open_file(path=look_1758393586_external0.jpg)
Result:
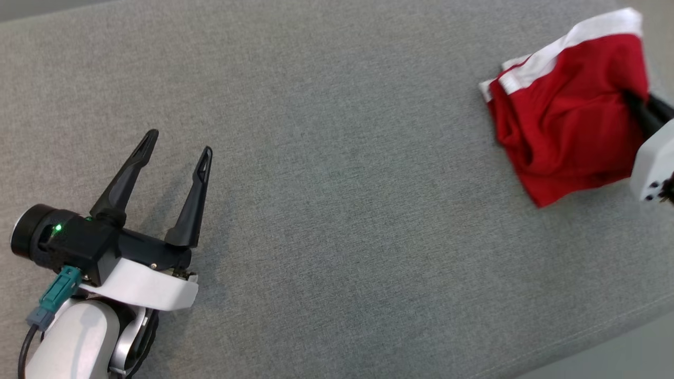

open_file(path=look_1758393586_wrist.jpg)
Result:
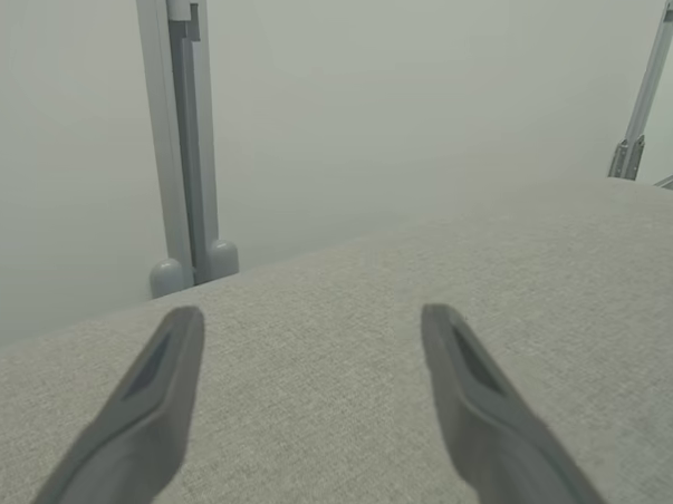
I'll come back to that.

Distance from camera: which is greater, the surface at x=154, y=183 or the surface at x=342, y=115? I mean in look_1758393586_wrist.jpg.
the surface at x=342, y=115
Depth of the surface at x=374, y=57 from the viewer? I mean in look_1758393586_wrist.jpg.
0.709 metres
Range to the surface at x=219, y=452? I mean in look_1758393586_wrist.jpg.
0.206 metres
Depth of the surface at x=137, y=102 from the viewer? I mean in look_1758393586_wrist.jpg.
0.542 metres
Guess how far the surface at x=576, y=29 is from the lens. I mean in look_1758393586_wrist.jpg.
0.942 metres
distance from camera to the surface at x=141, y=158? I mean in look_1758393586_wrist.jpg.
0.565 metres
